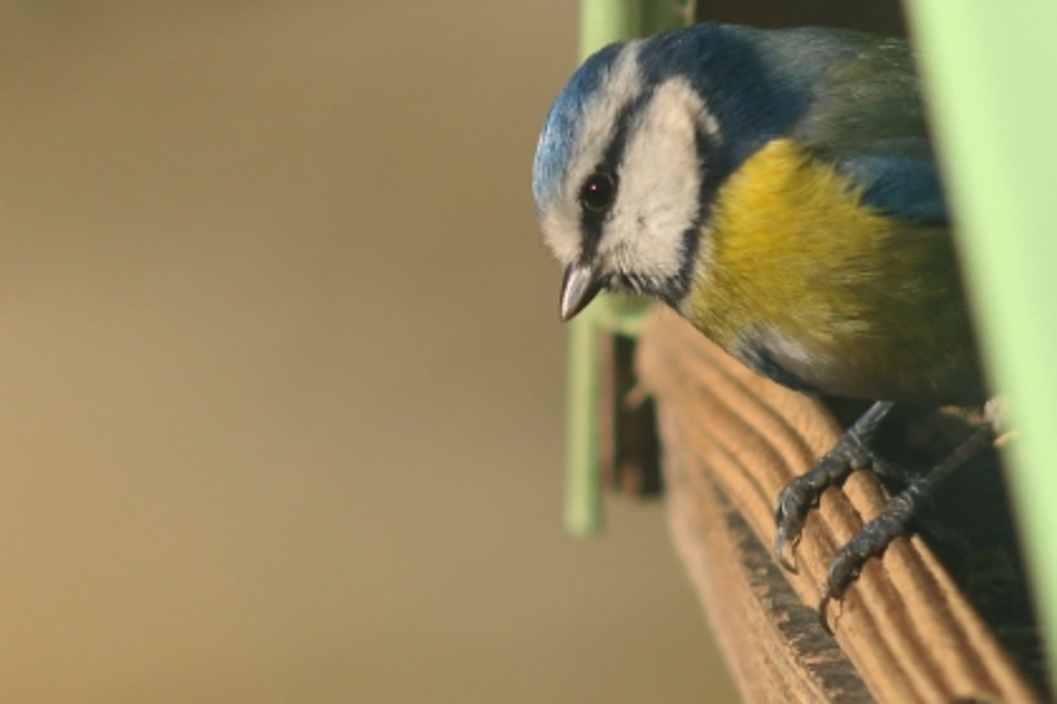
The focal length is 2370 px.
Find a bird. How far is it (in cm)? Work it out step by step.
Position in the image: (775, 230)
Endpoints: (629, 44), (957, 463)
Size in the image = √((957 − 629)² + (463 − 44)²) = 532 px
Actual size ≈ 4.7 cm
Distance = focal length × actual size / size in the image = 2370 × 4.7 / 532 = 20.9 cm
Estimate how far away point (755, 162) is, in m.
0.209
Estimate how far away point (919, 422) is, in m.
0.231
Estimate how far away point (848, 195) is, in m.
0.200
